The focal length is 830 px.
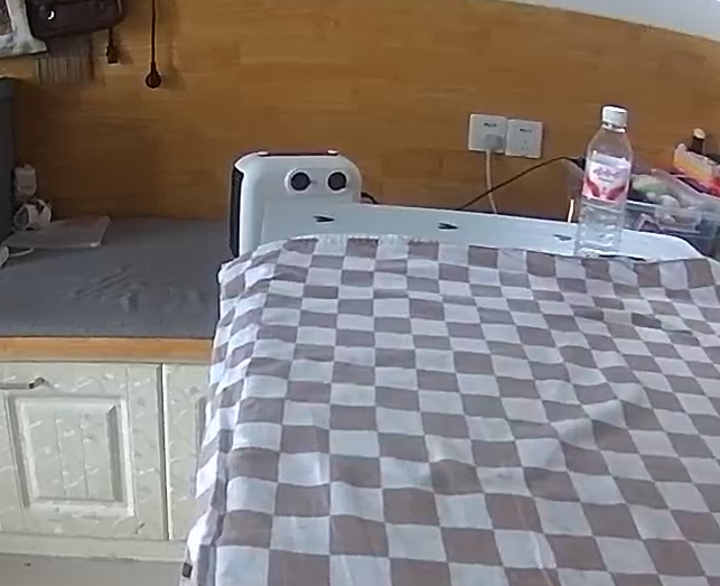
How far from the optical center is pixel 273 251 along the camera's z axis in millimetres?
1006

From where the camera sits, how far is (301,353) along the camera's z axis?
2.534 ft

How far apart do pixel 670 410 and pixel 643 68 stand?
1308mm

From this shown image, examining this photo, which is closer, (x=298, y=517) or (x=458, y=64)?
(x=298, y=517)

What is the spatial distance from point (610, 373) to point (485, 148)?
44.66 inches

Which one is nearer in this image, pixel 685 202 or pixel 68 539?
pixel 68 539

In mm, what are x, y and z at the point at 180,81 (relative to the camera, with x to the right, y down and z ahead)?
(-368, -470, 1751)

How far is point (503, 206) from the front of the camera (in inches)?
74.84

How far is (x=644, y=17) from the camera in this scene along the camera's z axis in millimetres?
1789

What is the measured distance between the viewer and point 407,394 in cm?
71.2

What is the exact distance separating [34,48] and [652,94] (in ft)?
4.451

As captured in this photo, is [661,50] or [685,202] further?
[661,50]

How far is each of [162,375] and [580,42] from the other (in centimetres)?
118.1

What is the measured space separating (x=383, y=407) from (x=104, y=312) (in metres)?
0.810

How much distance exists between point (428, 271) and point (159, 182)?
1006 millimetres

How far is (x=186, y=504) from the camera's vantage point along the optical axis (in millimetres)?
1479

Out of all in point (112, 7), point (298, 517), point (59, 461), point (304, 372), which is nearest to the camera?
point (298, 517)

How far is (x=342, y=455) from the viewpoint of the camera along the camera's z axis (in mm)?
613

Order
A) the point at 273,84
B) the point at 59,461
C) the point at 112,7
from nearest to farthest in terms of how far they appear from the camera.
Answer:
1. the point at 59,461
2. the point at 112,7
3. the point at 273,84

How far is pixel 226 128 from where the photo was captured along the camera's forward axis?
179.7cm

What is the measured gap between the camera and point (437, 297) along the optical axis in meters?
0.937

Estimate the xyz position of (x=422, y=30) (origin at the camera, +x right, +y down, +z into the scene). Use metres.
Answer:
(0.150, -0.575, 1.764)

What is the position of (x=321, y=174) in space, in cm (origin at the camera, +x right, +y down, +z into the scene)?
(-6.3, -21.3, 148.8)
